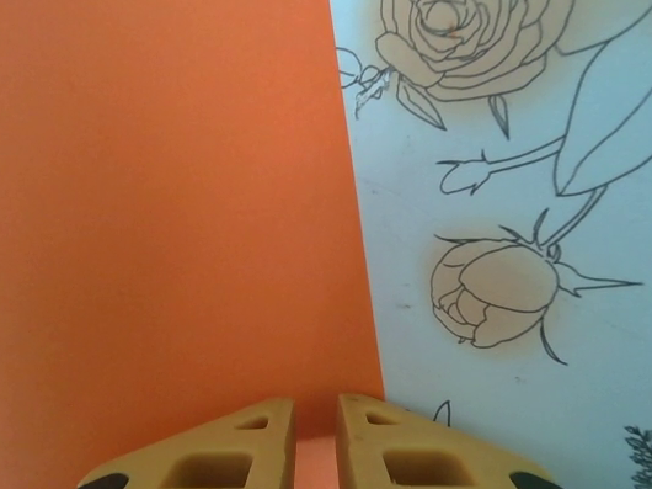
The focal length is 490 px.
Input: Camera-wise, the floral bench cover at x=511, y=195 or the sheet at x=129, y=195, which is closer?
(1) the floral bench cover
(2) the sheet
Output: (1)
